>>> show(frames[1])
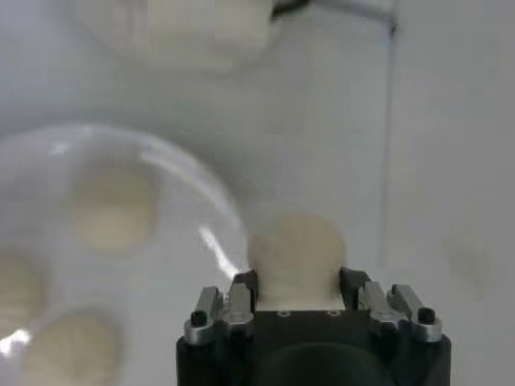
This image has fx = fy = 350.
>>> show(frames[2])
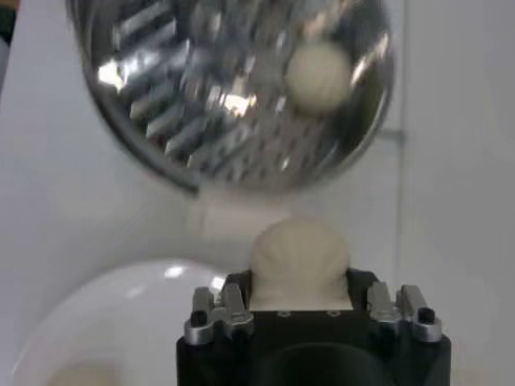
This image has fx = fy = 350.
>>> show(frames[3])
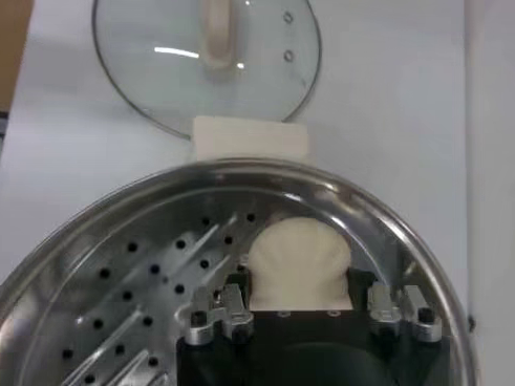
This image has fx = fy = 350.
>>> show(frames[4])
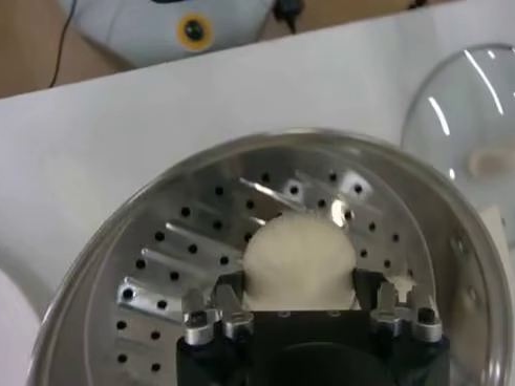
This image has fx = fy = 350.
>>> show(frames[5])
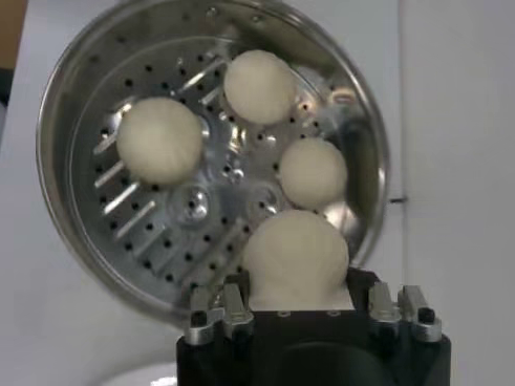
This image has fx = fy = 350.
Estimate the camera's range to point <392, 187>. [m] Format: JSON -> {"estimate_m": 0.594}
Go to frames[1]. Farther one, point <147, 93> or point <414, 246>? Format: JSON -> {"estimate": "point <414, 246>"}
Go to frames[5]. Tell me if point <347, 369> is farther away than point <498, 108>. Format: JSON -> {"estimate": false}
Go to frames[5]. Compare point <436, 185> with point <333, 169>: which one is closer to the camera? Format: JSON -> {"estimate": "point <333, 169>"}
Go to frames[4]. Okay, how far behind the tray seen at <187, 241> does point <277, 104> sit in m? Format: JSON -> {"estimate_m": 0.156}
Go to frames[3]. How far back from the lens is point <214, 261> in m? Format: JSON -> {"estimate_m": 0.262}
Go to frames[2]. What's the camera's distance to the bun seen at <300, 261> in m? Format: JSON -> {"estimate_m": 0.202}
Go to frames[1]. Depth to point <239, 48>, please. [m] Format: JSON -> {"estimate_m": 0.414}
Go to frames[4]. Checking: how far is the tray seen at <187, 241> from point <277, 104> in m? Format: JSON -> {"estimate_m": 0.220}
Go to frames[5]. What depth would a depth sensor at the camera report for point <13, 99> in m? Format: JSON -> {"estimate_m": 0.453}
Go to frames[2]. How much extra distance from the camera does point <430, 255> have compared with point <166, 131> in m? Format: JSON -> {"estimate_m": 0.193}
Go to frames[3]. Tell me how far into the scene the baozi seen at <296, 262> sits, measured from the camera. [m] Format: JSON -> {"estimate_m": 0.207}
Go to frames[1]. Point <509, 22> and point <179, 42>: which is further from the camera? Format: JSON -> {"estimate": "point <509, 22>"}
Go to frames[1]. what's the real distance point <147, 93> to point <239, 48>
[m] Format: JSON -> {"estimate_m": 0.122}
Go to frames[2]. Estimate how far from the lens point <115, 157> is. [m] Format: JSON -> {"estimate_m": 0.461}
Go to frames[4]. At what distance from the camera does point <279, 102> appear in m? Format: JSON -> {"estimate_m": 0.403}
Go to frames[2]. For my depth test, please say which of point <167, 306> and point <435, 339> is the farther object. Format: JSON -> {"estimate": "point <167, 306>"}
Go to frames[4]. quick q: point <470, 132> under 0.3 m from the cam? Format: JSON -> {"estimate": false}
